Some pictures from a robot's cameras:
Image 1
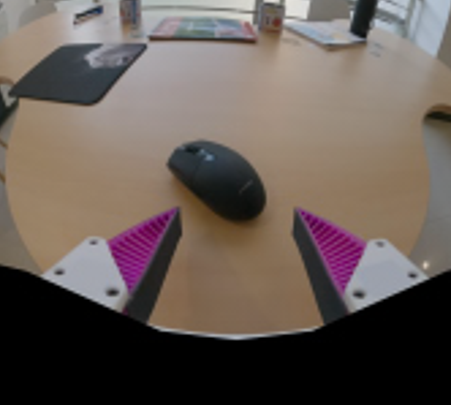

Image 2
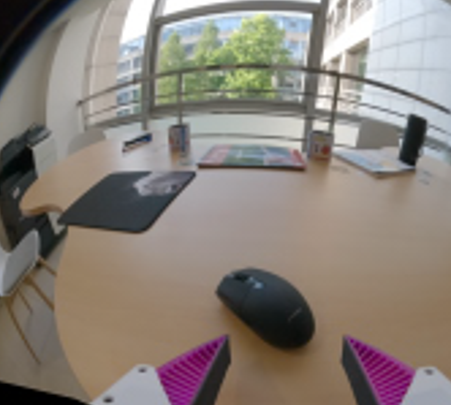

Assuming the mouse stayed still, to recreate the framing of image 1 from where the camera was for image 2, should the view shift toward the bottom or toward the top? Toward the bottom.
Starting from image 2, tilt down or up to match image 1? Down.
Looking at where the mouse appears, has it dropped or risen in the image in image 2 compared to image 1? Dropped.
